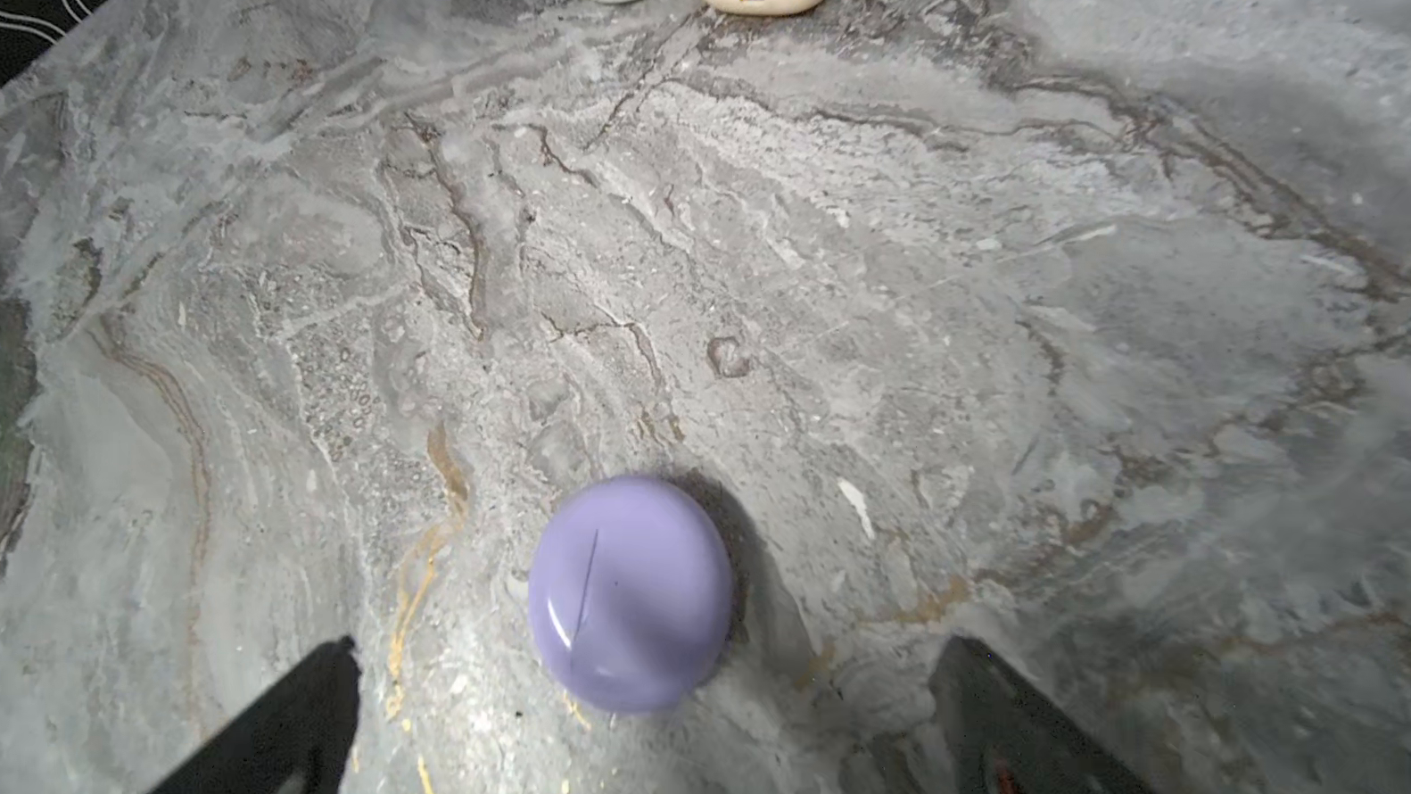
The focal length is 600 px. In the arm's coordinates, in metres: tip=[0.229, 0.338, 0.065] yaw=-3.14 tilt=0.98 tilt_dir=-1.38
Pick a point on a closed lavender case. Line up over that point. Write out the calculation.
Closed lavender case: pixel (628, 594)
Where the gripper would land: (690, 675)
Error right in the image: about -0.013 m
Error up in the image: about 0.015 m
Image right, in the arm's axes = (cos(yaw), sin(yaw)) = (cos(-3.14), sin(-3.14)) = (-1.000, -0.002)
Image up, in the arm's axes = (-sin(yaw), cos(yaw)) = (0.002, -1.000)
Move = error right * image right + error up * image up = -0.013 * (-1.000, -0.002) + 0.015 * (0.002, -1.000) = (0.013, -0.015) m
Target = tip + move = (0.229, 0.338) + (0.013, -0.015) = (0.242, 0.323) m
Distance to move = sqrt(0.013^2 + (-0.015)^2) = 0.01985 m
Lined up before the move (within 0.02 m)? 0.01985 < 0.02, so yes
